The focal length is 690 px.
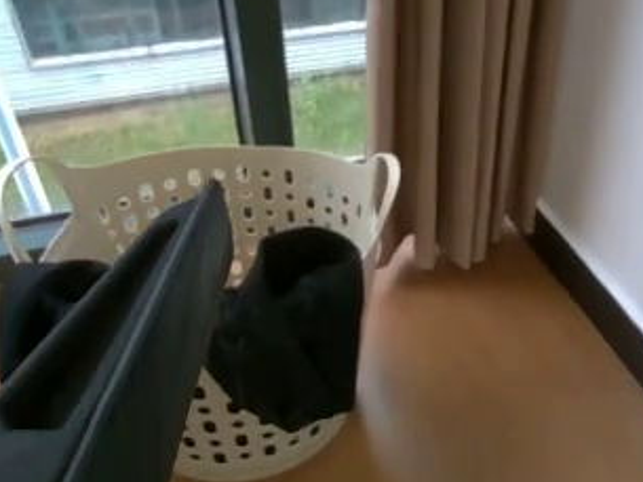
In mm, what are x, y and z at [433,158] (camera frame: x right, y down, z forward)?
(178, -130, 1064)

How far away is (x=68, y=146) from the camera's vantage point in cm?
131.2

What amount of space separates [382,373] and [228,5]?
22.96 inches

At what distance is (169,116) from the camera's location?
1311 millimetres

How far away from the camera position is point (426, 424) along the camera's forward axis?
3.112ft

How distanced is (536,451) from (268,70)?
2.217ft

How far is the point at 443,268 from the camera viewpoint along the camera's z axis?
120.2cm

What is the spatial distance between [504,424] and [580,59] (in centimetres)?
54.9

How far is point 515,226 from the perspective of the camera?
124.3 cm

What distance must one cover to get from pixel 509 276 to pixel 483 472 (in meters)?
0.396

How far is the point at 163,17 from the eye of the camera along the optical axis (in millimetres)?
1182

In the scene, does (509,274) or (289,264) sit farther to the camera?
(509,274)

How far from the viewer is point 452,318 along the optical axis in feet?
3.615

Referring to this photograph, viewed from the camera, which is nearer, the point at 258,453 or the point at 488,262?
the point at 258,453

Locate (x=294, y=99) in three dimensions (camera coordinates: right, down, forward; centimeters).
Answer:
(-4.2, -24.6, 121.2)

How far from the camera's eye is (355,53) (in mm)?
1193

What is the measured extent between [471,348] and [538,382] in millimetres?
118

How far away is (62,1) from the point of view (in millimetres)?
1143

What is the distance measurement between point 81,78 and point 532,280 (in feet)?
2.779

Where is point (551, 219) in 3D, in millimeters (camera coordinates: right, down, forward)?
(411, -38, 1174)
